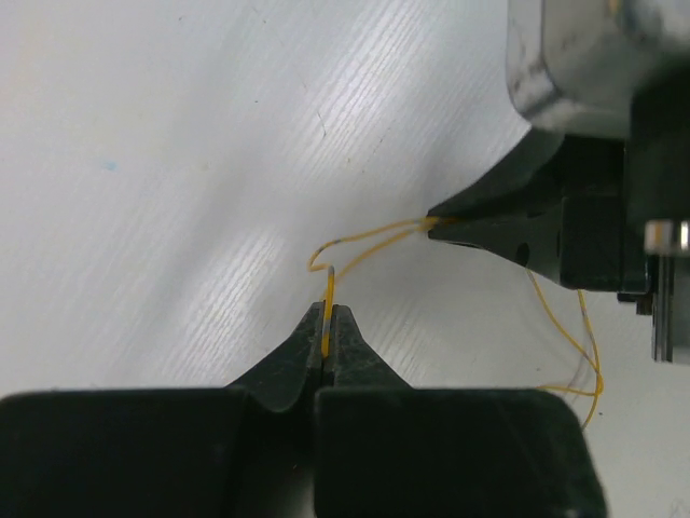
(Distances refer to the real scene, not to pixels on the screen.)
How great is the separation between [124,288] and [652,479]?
0.299 meters

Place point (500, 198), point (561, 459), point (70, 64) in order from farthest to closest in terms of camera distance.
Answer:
point (70, 64) > point (500, 198) > point (561, 459)

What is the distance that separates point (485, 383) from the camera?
0.720 ft

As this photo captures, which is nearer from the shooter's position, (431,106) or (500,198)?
(500,198)

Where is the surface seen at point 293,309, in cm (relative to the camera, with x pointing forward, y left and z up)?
(20.7, 2.7, -2.2)

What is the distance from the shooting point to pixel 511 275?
0.217 m

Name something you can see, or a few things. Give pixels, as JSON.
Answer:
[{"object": "thin yellow cable", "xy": [329, 290]}]

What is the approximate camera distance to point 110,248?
0.197 metres

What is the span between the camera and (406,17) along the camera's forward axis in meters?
0.203

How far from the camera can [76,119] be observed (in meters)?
0.191

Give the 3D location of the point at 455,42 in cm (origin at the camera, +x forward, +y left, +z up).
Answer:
(20.6, -5.3, 11.0)

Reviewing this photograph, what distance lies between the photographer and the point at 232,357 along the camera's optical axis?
0.205 m

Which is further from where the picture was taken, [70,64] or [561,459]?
[70,64]

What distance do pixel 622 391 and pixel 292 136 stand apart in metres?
0.221

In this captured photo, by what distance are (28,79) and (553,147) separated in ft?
0.723

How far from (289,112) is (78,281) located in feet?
0.417

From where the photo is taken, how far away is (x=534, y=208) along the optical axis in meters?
0.146

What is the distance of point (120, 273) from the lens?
0.198 meters
